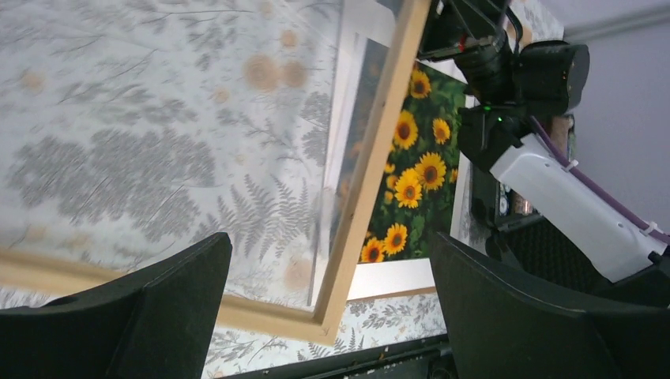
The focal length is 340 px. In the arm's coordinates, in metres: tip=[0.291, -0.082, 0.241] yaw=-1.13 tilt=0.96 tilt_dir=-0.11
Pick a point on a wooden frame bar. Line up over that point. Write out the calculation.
Wooden frame bar: pixel (31, 272)
Spot straight below the gripper: (191, 192)
Error right in the picture ≈ -0.119 m
Error up in the picture ≈ -0.048 m
Picture right, in the arm's axes = (cos(yaw), sin(yaw)) = (cos(-1.13), sin(-1.13)) = (0.427, -0.904)
Picture up, in the arm's axes = (-sin(yaw), cos(yaw)) = (0.904, 0.427)
Move = error right × picture right + error up × picture up = -0.119 × (0.427, -0.904) + (-0.048) × (0.904, 0.427) = (-0.094, 0.087) m
New position = tip + move = (0.291, -0.082) + (-0.094, 0.087) = (0.197, 0.005) m
Length of the move = √((-0.094)² + 0.087²) = 0.128 m
Lined up already (within 0.02 m)? 0.128 ≥ 0.02, so no
